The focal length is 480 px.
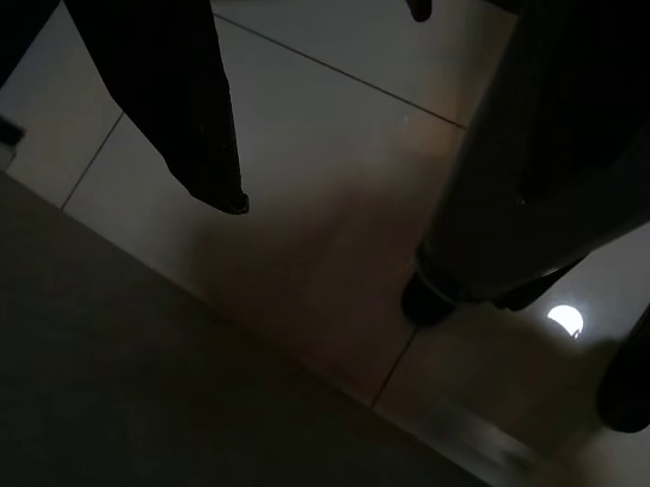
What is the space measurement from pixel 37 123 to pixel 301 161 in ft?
1.523

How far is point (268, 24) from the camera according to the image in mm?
760

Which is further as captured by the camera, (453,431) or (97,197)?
(97,197)

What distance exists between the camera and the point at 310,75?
724 mm

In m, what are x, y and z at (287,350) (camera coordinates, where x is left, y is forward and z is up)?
(0.051, 0.638, -0.146)

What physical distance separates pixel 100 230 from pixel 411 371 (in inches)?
20.17

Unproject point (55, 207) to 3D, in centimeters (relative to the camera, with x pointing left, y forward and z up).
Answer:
(39.3, 70.3, 5.3)

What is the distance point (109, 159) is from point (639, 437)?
0.842 metres

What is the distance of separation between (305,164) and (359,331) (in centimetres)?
25.2

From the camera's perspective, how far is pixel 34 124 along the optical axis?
80.7 cm

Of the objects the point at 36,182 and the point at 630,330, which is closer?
the point at 630,330

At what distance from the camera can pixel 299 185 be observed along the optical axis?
0.687 meters

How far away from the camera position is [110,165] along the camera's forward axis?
2.504ft

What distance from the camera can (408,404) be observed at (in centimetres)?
59.7

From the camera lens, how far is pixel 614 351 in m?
0.565

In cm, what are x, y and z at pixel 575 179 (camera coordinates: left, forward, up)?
(-5.1, 9.4, 1.3)

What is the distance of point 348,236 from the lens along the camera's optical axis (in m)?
0.657

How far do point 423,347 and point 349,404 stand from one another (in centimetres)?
13.8

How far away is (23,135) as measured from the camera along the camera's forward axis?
0.806 m

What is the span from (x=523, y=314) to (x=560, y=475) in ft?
0.655
